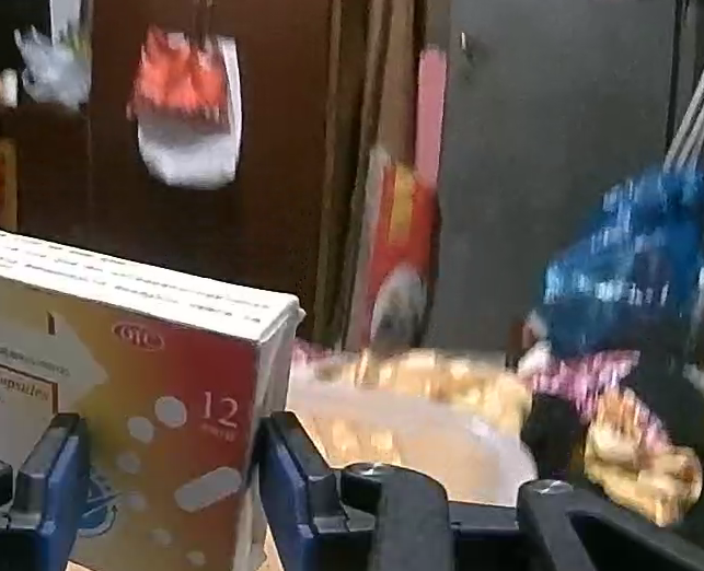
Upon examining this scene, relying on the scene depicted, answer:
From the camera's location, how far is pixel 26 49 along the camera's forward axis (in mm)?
2565

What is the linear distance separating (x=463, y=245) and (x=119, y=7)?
134.2 centimetres

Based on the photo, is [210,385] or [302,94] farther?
[302,94]

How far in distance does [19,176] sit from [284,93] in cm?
97.1

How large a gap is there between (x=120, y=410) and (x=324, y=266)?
2.38m

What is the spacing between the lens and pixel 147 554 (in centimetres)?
13.8

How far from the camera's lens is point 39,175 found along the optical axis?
2.56 m

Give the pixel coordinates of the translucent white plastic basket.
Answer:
(413,450)

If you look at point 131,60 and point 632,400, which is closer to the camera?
point 632,400

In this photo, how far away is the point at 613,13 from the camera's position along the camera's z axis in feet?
7.99

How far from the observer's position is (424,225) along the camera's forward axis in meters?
2.61

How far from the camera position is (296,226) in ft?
8.04

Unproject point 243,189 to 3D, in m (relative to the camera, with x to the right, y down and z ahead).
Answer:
(-0.326, -0.290, 2.448)

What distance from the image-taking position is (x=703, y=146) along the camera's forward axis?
1.69 meters

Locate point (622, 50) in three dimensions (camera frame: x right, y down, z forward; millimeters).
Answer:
(896, -727, 2462)

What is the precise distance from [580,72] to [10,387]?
8.494 feet

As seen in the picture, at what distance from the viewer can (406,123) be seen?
266.5cm
